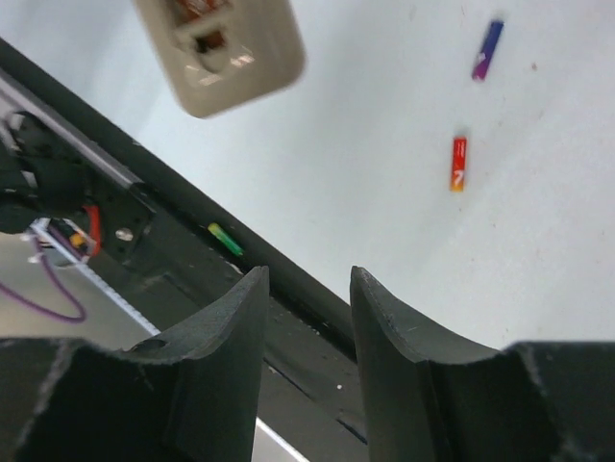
> Plotting raw top-origin pixel (x, y) centers on a standard y-up chart, which point sits nearer the chart's bottom, the red battery seen at (459, 143) or the green battery seen at (214, 228)?
the red battery
> After a quarter turn clockwise of the image, which of the green battery seen at (214, 228) or the red battery seen at (459, 143) lies closer to the right edge?
the red battery
> If this photo were mirrored left-to-right, would the green battery seen at (214, 228) then appear to the right of the red battery seen at (459, 143)?
yes
> Printed on a clear overhead transparency and flipped over, which side of the red battery seen at (459, 143) would the green battery seen at (214, 228) show up on, left or right?
right
